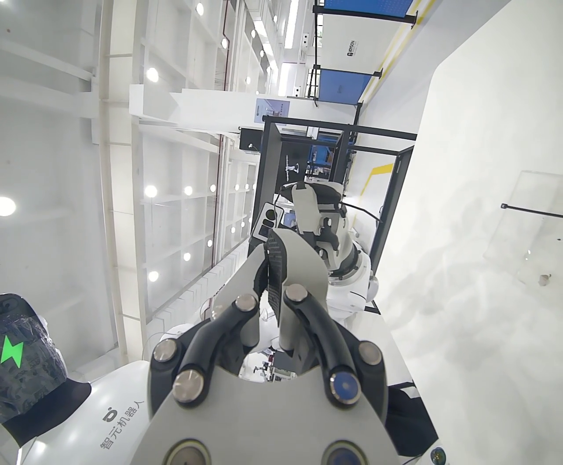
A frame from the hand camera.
From the camera, how far is pixel (184, 122)? (Unit: metres) -> The picture puts pixel (184, 122) at a depth of 3.27 m.
Find the depth of pixel (88, 235). (Unit: metres) -> Pixel (88, 235) sits 2.67 m from the camera.
Camera-to-pixel (448, 129) range? (Unit: metres) -> The range from the camera to pixel (448, 129) is 0.38 m.
From this vantage point, how far off is pixel (385, 173)? (Unit: metres) -> By my estimate, pixel (385, 173) is 2.31 m from the camera.
what is distance of pixel (341, 37) to the camera
(Unit: metres) -> The distance between the lens and pixel (341, 37) is 2.81 m.
Checking: how far is pixel (406, 53) from my camera right now? (Unit: metres) -> The range from the camera to pixel (406, 53) is 2.48 m.
From this vantage point, how far off is pixel (218, 136)? (Unit: metres) -> Pixel (218, 136) sits 4.43 m from the camera.
